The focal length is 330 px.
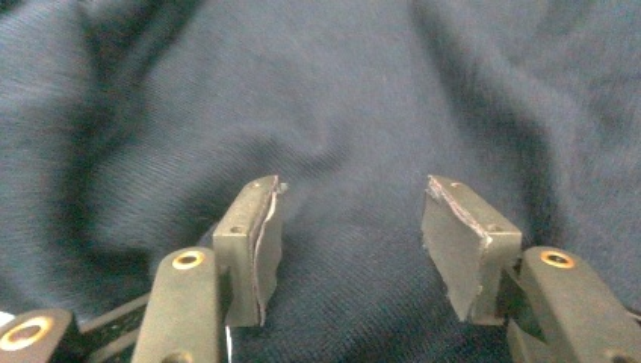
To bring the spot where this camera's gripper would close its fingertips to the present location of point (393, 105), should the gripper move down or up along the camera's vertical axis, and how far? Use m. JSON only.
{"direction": "up", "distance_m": 0.046}

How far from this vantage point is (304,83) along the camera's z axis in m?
0.176

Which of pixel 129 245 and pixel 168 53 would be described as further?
pixel 168 53

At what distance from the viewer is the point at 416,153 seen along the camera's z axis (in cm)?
16.0

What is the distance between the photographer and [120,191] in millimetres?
129

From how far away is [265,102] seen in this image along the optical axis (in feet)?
0.560

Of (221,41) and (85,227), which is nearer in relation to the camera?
(85,227)

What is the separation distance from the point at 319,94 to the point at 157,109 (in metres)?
0.081

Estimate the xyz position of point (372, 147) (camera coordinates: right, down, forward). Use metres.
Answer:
(0.026, -0.016, 0.160)

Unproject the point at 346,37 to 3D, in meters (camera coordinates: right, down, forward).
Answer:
(0.016, -0.083, 0.188)

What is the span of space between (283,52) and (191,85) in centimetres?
5.3

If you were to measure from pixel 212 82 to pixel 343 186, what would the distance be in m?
0.091

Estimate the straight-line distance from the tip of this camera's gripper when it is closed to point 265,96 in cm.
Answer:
8.8

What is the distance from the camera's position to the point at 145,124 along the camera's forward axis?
0.156 metres

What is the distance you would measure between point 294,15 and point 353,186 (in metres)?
0.116

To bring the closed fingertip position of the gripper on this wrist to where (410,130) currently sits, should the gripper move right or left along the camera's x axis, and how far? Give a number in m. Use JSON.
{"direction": "right", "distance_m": 0.035}

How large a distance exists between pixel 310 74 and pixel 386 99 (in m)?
0.043

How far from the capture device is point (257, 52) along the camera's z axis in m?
0.182

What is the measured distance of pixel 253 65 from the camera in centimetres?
17.9

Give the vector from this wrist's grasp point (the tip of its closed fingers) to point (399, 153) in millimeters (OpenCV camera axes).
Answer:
(28, -20, 47)

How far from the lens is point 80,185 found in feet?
0.419

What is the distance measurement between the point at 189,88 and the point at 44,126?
0.064m

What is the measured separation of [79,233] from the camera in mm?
124

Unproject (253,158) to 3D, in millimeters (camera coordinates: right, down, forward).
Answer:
(-29, -10, 144)

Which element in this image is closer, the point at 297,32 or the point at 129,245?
the point at 129,245
